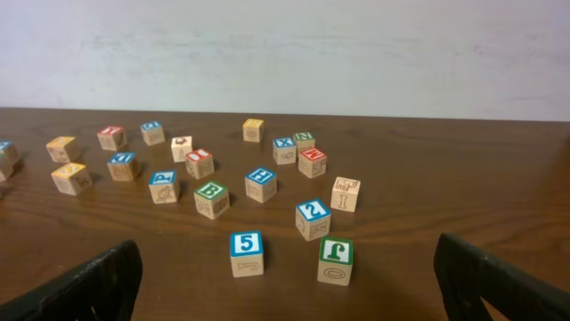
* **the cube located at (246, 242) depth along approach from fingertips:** 14.7 cm
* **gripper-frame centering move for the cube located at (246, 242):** left: 3.5 cm / down: 11.6 cm
